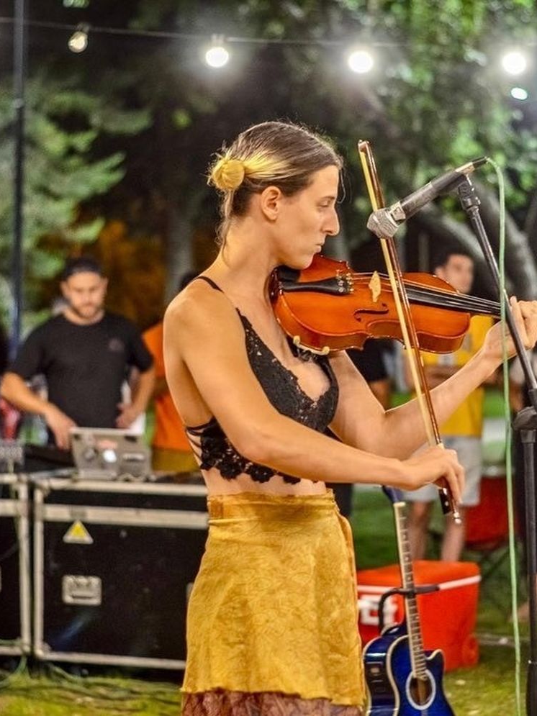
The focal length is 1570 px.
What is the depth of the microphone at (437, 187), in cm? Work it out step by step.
Edges: (367, 227), (487, 160)
Real size parallel to the image plane ≈ 29.8 cm
Size in pixels = √((487 - 367)² + (227 - 160)²) = 137 px
Depth = focal length · real size / size in pixels = 1570 · 29.8 / 137 = 341.5 cm
